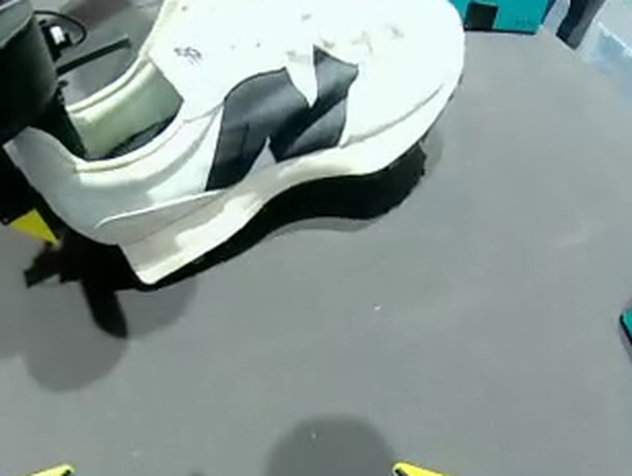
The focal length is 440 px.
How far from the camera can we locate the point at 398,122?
10.31 inches

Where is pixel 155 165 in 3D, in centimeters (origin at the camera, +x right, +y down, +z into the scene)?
(-7.8, -3.8, 20.5)

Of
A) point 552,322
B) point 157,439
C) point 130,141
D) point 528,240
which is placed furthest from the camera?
point 528,240

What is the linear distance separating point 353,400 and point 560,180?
11.73 inches

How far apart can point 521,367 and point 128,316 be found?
10.06 inches

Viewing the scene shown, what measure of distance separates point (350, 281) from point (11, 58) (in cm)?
22.6

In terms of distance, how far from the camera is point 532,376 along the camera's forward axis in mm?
253

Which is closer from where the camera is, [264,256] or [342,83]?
[342,83]

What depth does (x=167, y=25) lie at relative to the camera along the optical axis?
8.82 inches

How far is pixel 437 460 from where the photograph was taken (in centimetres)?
21.6

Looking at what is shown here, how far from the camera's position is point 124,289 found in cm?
25.8

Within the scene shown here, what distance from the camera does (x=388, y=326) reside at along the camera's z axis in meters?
0.262

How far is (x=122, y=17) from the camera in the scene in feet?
1.619

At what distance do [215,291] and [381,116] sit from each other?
0.149m

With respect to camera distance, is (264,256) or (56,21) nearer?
(264,256)

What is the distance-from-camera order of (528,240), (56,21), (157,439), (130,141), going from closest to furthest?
(157,439)
(130,141)
(528,240)
(56,21)

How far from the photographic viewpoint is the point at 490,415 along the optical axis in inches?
9.25

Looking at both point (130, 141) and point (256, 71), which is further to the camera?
point (130, 141)

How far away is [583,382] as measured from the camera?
25.4 centimetres

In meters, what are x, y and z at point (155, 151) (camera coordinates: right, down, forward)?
(-0.077, -0.045, 0.205)

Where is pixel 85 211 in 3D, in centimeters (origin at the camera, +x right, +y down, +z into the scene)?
(-11.7, -1.8, 20.3)

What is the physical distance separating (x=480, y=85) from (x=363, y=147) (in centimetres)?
27.2

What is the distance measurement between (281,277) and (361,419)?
0.333ft
